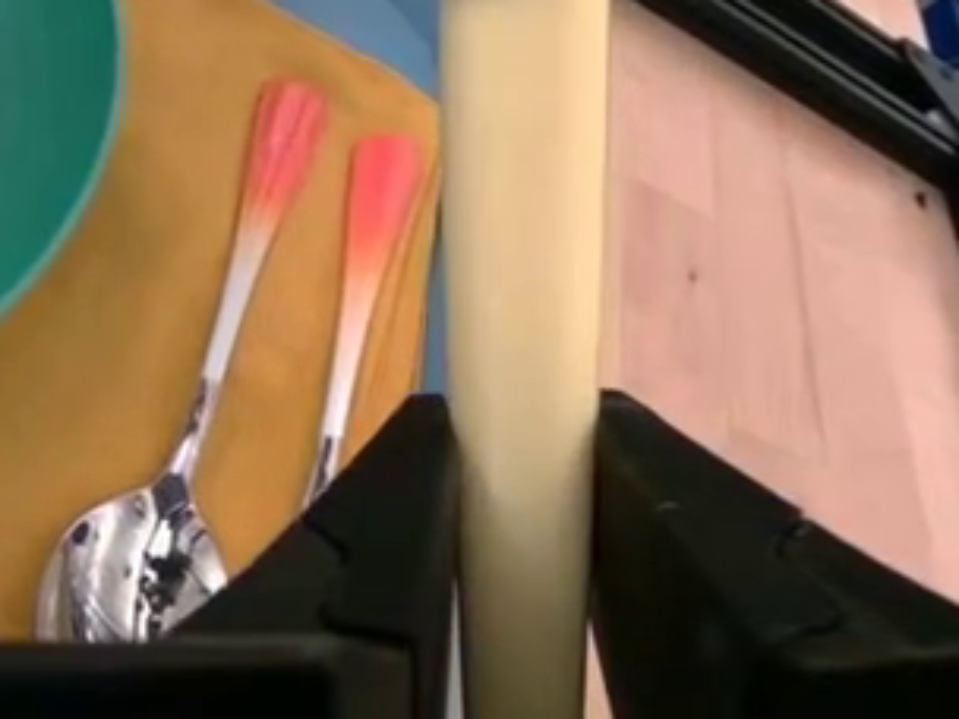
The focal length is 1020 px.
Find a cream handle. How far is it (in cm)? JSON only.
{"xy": [525, 20], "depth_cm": 8.6}
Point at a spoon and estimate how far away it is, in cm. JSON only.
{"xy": [134, 569], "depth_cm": 20.3}
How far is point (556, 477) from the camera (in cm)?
9.1
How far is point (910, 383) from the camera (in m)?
0.420
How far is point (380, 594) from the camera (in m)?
0.063
